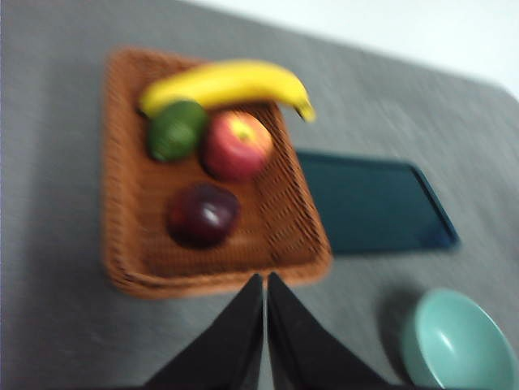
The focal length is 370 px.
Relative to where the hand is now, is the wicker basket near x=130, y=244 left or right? Left
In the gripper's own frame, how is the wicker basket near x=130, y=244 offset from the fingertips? 111 millimetres left; 71 millimetres down; 161 millimetres forward
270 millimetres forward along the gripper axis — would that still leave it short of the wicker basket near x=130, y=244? No
